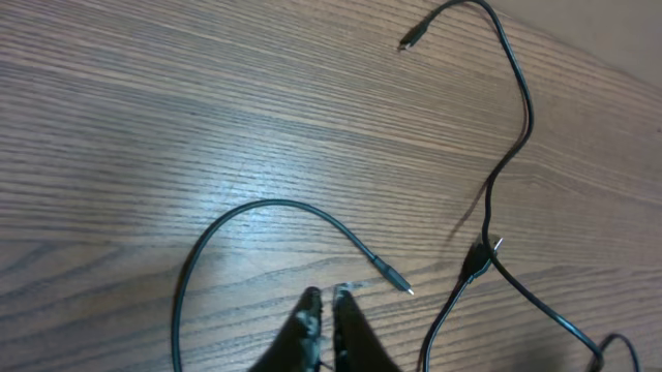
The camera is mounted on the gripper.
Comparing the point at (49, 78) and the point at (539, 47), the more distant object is the point at (539, 47).
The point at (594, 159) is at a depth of 0.39 m.
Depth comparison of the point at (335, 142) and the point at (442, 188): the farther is the point at (442, 188).
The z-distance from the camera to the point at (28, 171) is 0.17 m.
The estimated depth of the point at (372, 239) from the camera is 0.25 m.
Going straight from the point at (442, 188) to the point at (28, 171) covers 0.27 m.
